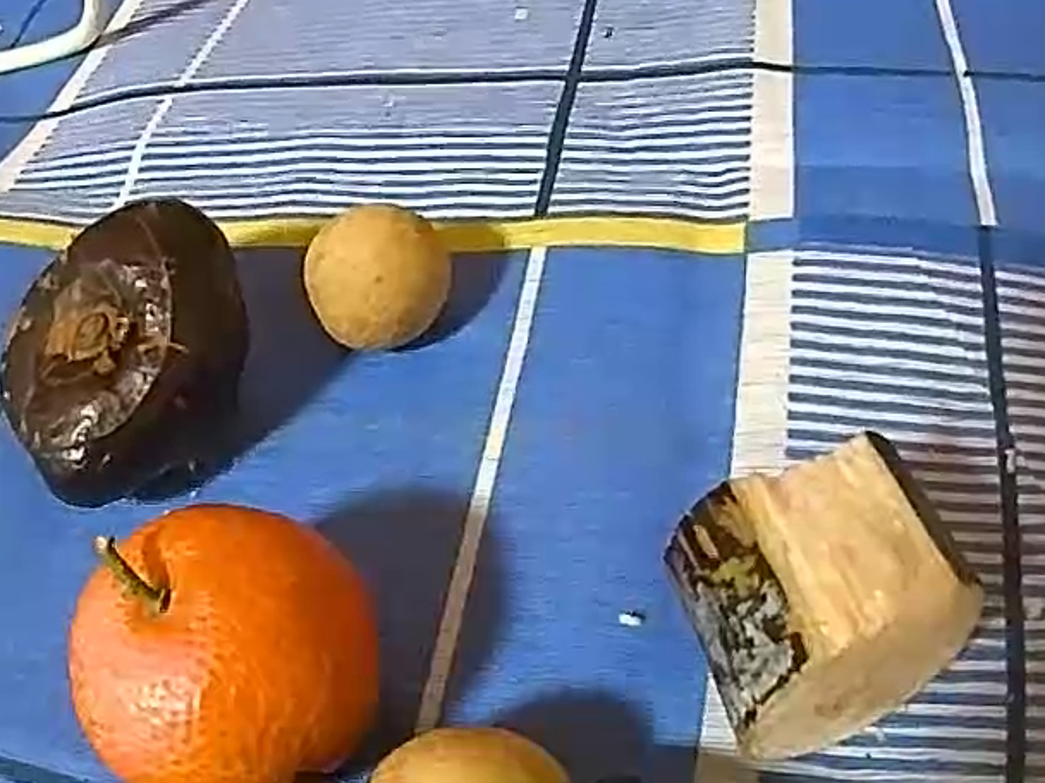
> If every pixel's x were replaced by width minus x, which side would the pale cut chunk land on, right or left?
Left
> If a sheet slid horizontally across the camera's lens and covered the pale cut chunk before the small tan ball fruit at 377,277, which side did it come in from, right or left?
Right
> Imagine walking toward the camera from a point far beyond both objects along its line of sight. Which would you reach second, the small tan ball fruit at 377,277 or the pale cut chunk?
The pale cut chunk
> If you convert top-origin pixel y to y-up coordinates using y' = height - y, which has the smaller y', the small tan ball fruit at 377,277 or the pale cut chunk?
The pale cut chunk
